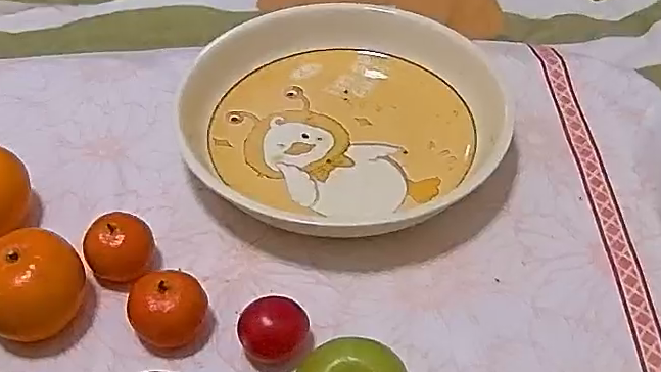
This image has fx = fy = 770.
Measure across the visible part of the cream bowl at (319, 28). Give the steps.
Real size ≈ 19.5 cm
Edge pixels: (177, 120), (513, 120)
Apparent size = 513 - 177 = 336 px
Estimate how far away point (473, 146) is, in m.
0.44
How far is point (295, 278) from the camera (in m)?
0.40
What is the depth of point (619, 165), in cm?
43.9
